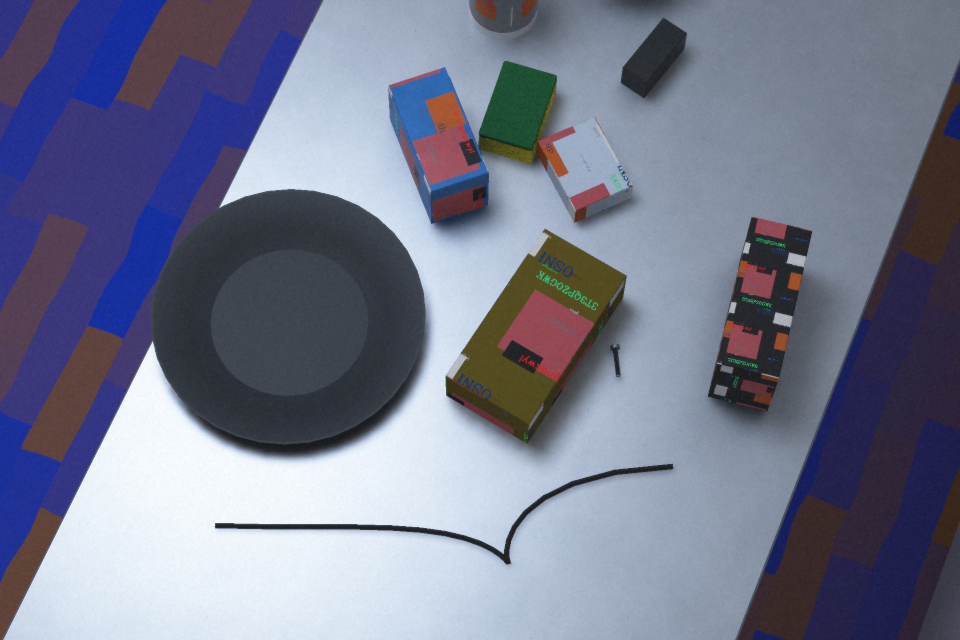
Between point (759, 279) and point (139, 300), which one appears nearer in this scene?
point (759, 279)

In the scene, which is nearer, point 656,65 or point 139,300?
point 656,65

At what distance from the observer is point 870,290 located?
238.1 centimetres

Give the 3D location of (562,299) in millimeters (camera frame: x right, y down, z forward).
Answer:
(78, -19, 2313)

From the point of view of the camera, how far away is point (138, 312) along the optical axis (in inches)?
122.04

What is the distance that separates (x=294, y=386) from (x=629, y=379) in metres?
0.32

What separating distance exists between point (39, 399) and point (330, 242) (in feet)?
2.63

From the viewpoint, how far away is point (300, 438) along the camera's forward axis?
7.529 ft

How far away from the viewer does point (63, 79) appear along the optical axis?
3.22 m

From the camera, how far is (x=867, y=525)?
300.5 centimetres

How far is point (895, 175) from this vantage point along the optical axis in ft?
7.96

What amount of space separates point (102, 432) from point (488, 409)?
88.5cm

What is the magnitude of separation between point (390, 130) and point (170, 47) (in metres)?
0.88

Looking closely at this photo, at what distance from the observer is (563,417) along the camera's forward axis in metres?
2.33

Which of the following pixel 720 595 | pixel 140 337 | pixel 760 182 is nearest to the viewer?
pixel 720 595

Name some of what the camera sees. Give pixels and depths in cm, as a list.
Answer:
- box (760, 314): 227.2 cm

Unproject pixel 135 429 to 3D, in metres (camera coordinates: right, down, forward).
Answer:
(-0.328, 0.104, 2.322)

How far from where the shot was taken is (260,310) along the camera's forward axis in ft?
7.75
